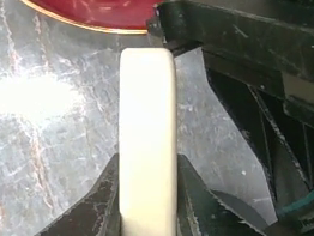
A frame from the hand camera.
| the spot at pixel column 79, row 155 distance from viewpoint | 0.360 metres |
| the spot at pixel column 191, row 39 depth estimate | 0.123 metres |
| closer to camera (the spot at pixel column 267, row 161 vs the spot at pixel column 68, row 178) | the spot at pixel column 267, row 161 |
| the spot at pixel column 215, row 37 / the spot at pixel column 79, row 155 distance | 0.266 metres |
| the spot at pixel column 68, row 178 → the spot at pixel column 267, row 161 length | 0.219 metres |
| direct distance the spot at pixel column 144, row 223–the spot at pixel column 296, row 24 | 0.049 metres |
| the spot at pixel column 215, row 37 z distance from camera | 0.108 metres |
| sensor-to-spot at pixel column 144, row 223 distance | 0.096 metres |
